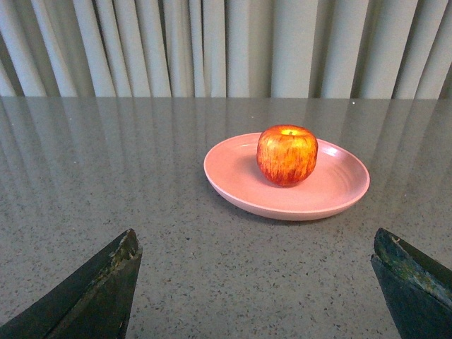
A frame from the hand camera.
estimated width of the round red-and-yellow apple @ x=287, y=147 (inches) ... 2.6
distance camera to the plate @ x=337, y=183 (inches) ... 13.1
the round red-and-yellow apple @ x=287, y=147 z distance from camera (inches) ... 11.5
